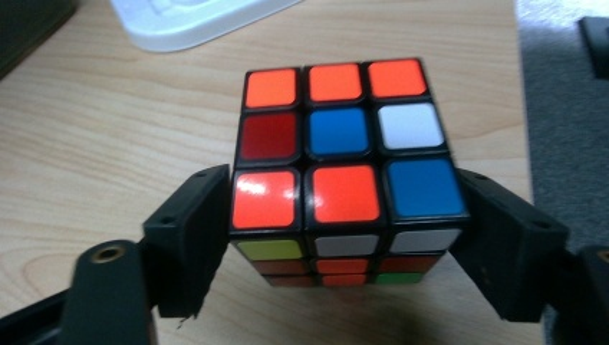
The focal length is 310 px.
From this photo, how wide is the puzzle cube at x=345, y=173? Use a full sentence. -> Measured across, the puzzle cube at x=345, y=173 comes to 2.0 in.
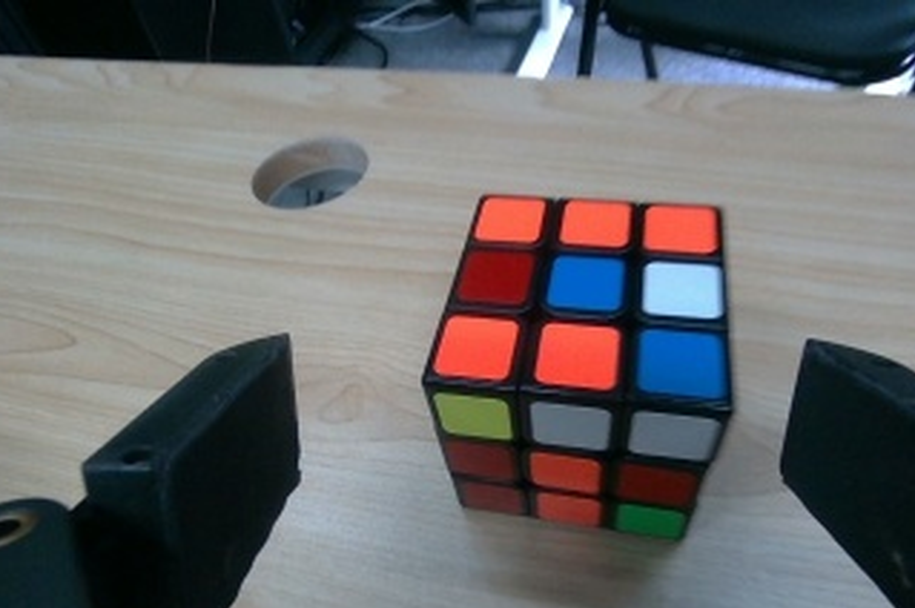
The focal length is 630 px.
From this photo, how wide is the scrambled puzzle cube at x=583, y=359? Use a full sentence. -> Measured across, the scrambled puzzle cube at x=583, y=359 comes to 2.1 in.
